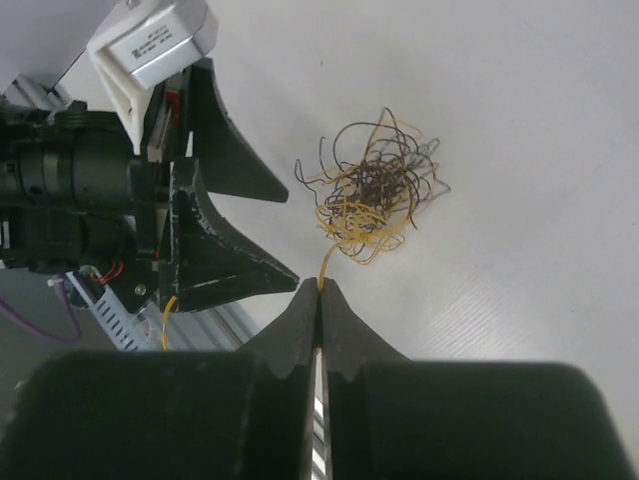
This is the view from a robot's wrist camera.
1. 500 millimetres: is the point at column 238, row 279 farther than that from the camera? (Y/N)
N
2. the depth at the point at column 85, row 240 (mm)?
In camera coordinates, the point at column 85, row 240 has a depth of 417 millimetres.
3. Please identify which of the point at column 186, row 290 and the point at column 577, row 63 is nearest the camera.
Out of the point at column 186, row 290 and the point at column 577, row 63, closest to the camera is the point at column 186, row 290.
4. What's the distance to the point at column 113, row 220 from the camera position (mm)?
Looking through the camera, the point at column 113, row 220 is about 491 millimetres away.
